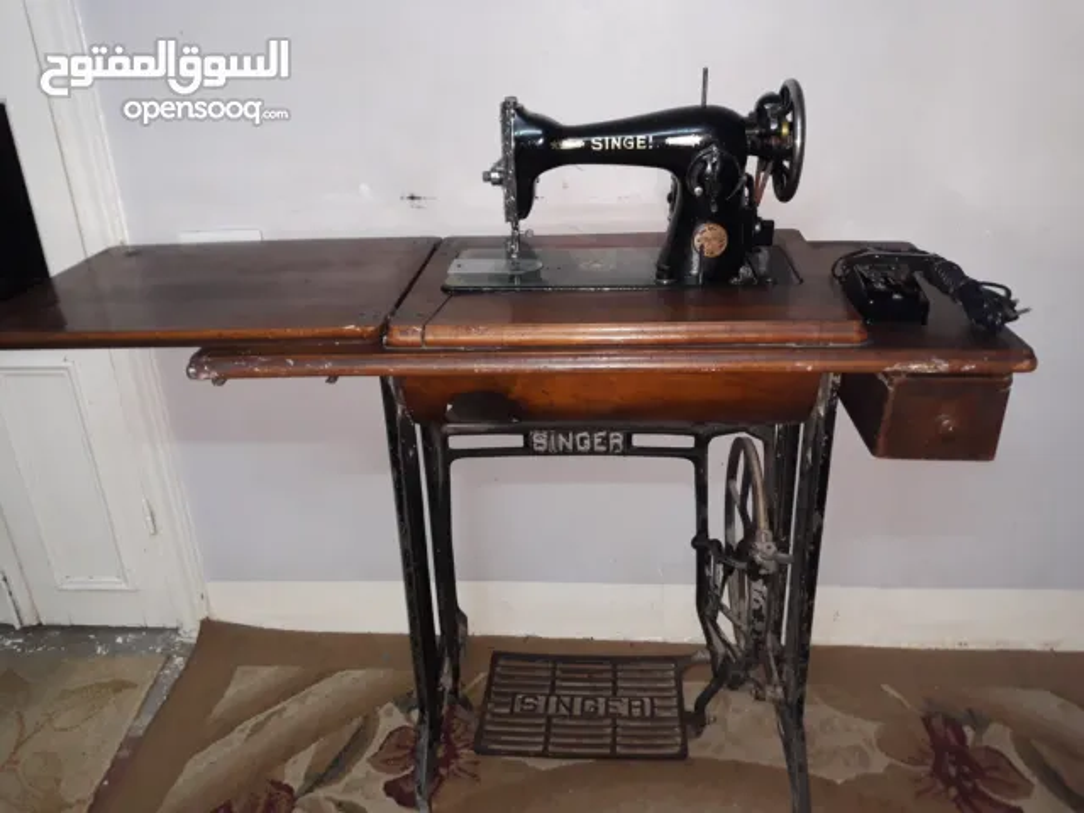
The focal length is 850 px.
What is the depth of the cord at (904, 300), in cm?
101.6
